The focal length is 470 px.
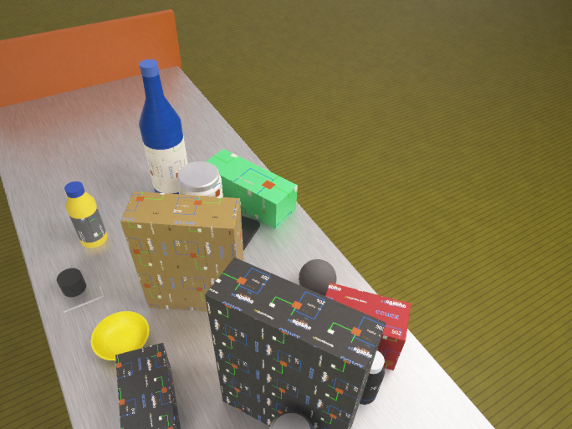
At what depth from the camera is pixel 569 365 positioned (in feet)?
4.666

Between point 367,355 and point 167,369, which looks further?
point 167,369

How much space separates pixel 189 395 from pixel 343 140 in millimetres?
1685

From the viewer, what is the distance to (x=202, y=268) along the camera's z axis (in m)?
0.725

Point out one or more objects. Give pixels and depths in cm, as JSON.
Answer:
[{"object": "ball", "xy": [317, 276], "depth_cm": 79.2}, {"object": "bottle", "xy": [160, 132], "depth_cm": 85.6}, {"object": "box", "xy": [256, 188], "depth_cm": 93.1}]

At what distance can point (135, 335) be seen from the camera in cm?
76.9

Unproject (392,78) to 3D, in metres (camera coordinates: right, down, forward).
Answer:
(0.601, -0.767, 2.649)

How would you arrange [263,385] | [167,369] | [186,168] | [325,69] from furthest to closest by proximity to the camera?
1. [325,69]
2. [186,168]
3. [167,369]
4. [263,385]

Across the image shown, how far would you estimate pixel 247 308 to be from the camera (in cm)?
49.4

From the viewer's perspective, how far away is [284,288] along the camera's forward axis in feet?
1.687

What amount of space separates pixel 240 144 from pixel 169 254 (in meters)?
0.504

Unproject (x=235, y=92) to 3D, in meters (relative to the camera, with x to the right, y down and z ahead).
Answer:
(-0.265, -0.642, 2.491)

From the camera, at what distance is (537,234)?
71.42 inches

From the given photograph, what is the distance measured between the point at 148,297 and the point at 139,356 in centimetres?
13.9

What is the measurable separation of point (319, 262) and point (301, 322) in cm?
32.9

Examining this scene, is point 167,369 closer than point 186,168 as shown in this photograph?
Yes

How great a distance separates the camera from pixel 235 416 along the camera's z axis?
2.239 ft

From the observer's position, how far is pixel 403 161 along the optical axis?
2.115 metres
